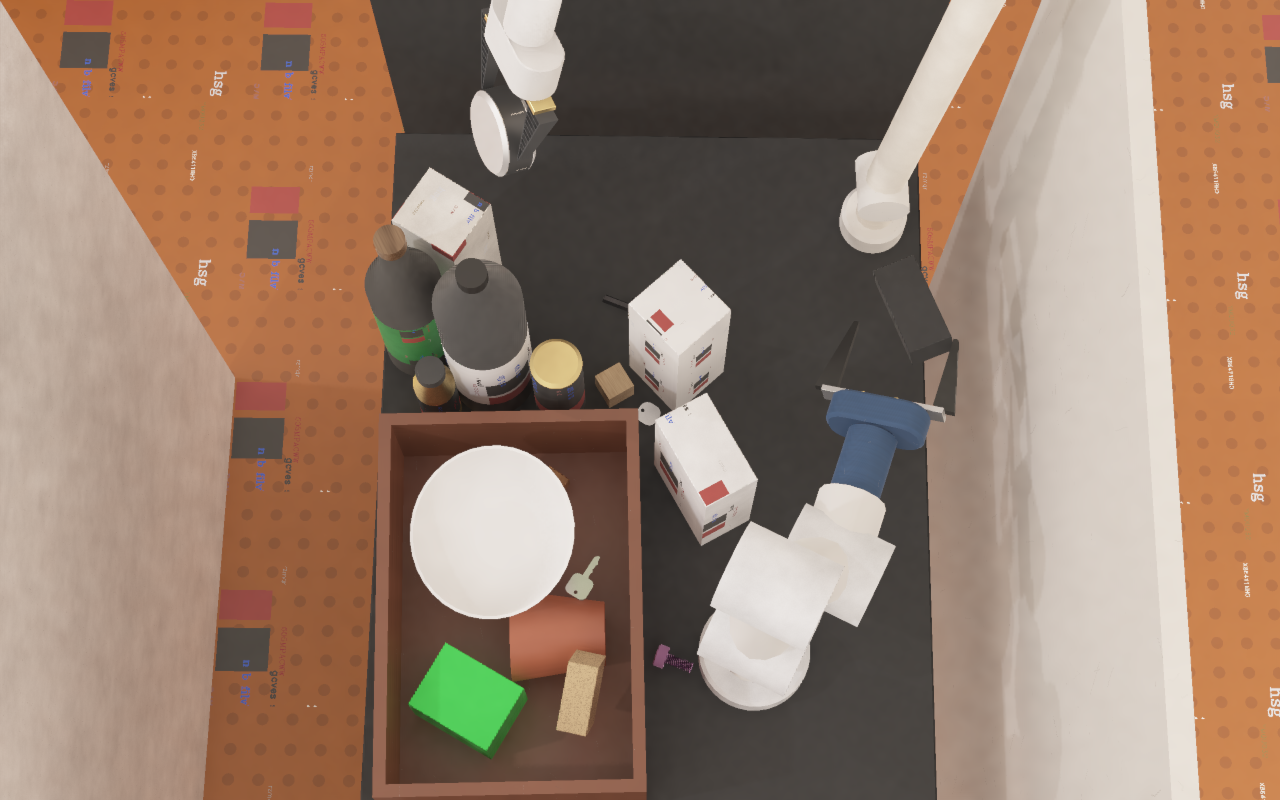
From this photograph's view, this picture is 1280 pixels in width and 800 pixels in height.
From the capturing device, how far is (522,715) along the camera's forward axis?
6.747ft

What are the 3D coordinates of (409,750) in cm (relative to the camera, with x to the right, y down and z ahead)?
(-23.3, 35.4, 204.6)

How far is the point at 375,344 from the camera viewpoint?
3.170 metres

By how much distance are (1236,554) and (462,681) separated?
1526 millimetres

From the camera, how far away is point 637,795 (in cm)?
194.8

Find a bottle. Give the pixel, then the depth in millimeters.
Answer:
[435,386], 2035 millimeters

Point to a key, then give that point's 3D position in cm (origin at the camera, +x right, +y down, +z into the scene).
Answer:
(582, 582), at (-5.8, 18.3, 203.2)

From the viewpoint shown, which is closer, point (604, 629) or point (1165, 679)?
point (1165, 679)

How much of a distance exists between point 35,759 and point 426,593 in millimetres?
459

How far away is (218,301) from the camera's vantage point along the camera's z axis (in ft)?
10.470

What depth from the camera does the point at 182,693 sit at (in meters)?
2.821

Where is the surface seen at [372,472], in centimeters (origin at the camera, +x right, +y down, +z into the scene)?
(-41.1, 11.1, 310.9)

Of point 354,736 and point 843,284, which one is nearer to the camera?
point 843,284

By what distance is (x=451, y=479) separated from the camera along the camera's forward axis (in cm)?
202.8

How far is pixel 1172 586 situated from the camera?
148.9 centimetres

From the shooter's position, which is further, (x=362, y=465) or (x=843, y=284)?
(x=362, y=465)

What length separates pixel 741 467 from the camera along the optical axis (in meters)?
1.965

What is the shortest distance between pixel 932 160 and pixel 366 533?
1.081 meters

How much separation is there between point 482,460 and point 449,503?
0.058 m
